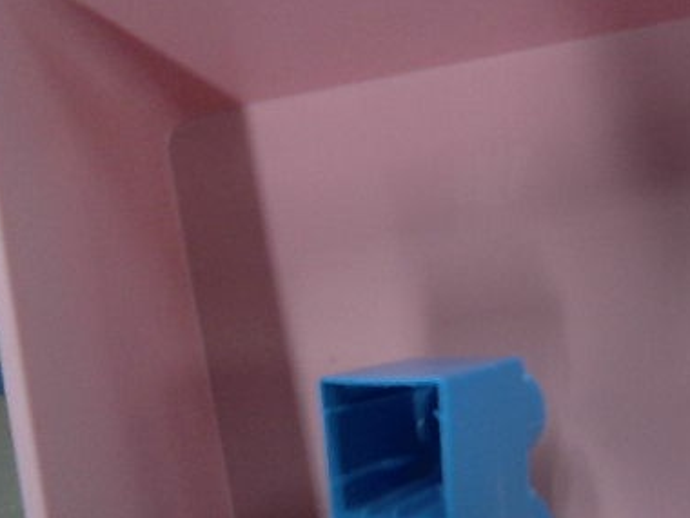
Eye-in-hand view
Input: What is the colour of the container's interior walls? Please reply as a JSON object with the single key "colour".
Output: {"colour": "pink"}
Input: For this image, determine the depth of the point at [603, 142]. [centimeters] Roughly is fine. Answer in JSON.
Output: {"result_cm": 26}
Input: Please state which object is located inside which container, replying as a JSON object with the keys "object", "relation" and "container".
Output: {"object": "hollow plastic block", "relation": "in", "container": "open box"}
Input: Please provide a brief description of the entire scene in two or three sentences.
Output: The photograph looks down into a pink, open container with smooth, plain walls. A hollow blue plastic object with an open end and rounded bumps along one side rests on its floor, partly cut off by the bottom edge of the view. The image is somewhat blurry, and soft shadows fall across the container's interior.
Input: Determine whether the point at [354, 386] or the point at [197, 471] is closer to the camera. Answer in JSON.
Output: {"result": "point at [354, 386]"}
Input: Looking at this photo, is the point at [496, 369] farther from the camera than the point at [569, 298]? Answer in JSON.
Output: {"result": false}
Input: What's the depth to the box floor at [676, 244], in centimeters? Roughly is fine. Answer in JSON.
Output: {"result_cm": 25}
